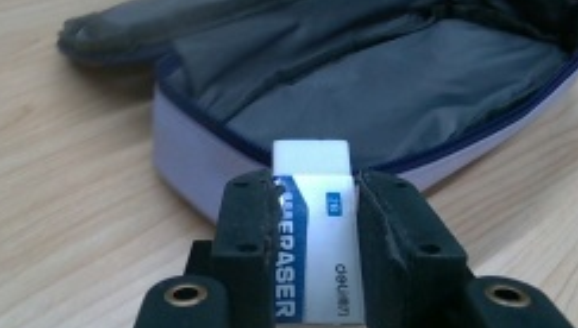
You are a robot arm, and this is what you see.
Q: Given the surface at (x=550, y=272) and the open pouch near (x=424, y=79), return the one farther from the camera.
A: The open pouch near (x=424, y=79)
Q: Given the surface at (x=132, y=184) and the surface at (x=181, y=110), return the one farther from the camera.
A: The surface at (x=132, y=184)
Q: Given the surface at (x=327, y=312) and the surface at (x=46, y=51), return the one farther from the camera.
A: The surface at (x=46, y=51)
Q: From this vantage point, how far off is the surface at (x=519, y=1)?
A: 11.5 inches
Q: What depth does the camera see the surface at (x=567, y=20) at?
A: 10.6 inches
Q: How distant is the surface at (x=327, y=312) from the open pouch near (x=424, y=79)?
A: 7.7 inches
Q: Please determine how far apart the surface at (x=567, y=20) and the surface at (x=550, y=272) are.
A: 5.7 inches
